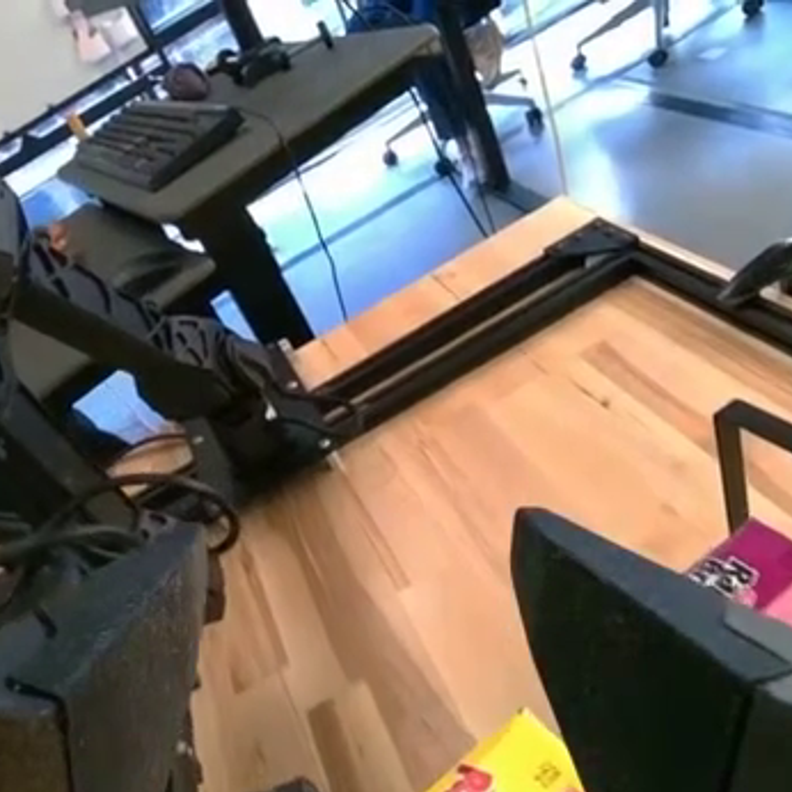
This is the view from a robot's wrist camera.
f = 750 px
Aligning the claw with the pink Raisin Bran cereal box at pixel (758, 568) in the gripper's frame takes 0.143 m right and 0.077 m down.
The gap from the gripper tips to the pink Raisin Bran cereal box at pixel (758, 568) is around 0.197 m.
